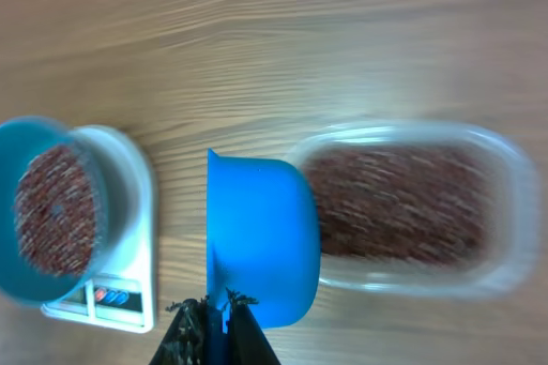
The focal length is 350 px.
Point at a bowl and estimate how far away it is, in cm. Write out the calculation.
Location: (27, 134)
Edge pixels: (33, 117), (33, 305)
Apparent span = 305 − 117 = 188 px
True span ≈ 16.9 cm
Depth = focal length × true span ÷ apparent span = 350 × 16.9 ÷ 188 = 31.5 cm
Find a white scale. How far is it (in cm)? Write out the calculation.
Location: (112, 304)
Edge pixels: (96, 325), (127, 137)
Apparent span = √((127 − 96)² + (325 − 137)²) = 191 px
True span ≈ 21.7 cm
Depth = focal length × true span ÷ apparent span = 350 × 21.7 ÷ 191 = 39.8 cm
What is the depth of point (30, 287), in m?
0.330
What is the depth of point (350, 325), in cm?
32.0
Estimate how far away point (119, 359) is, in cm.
40.5
